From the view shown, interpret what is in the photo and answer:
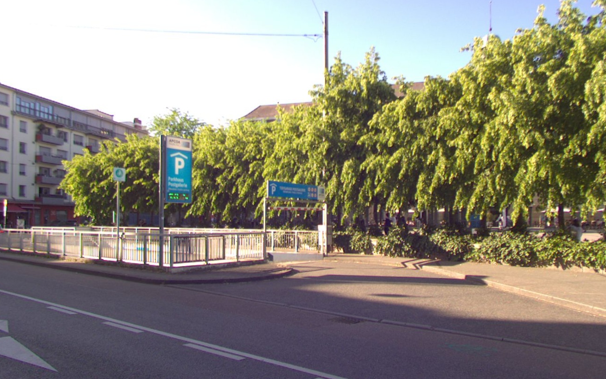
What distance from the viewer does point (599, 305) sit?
843cm

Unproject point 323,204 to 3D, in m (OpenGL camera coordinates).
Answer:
(0.90, -0.69, -20.96)

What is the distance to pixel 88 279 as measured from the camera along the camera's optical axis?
13.0 m

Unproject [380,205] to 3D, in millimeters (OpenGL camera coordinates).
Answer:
(3754, -770, -22961)

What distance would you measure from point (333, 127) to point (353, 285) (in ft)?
33.9

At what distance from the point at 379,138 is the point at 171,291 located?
11061mm

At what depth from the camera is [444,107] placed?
16.5 meters

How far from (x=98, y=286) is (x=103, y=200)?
24.6 meters

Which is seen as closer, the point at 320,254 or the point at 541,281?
the point at 541,281

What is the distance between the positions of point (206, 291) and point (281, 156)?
1354 centimetres

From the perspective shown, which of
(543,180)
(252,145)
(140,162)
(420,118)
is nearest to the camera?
(543,180)

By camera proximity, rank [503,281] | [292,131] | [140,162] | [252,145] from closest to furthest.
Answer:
[503,281], [292,131], [252,145], [140,162]

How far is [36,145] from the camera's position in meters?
63.2

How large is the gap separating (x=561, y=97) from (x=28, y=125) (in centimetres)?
6611

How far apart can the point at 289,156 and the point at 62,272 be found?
11123 millimetres

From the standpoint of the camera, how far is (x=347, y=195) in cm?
1942

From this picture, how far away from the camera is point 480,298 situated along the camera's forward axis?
9.61m

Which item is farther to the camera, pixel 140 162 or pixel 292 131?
pixel 140 162

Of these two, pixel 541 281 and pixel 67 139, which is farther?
pixel 67 139

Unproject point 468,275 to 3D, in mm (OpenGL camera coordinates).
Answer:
(4336, -2209, -12407)

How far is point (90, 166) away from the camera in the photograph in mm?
34441

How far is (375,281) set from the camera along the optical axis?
12.1 metres

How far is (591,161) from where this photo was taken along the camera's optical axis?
1390cm
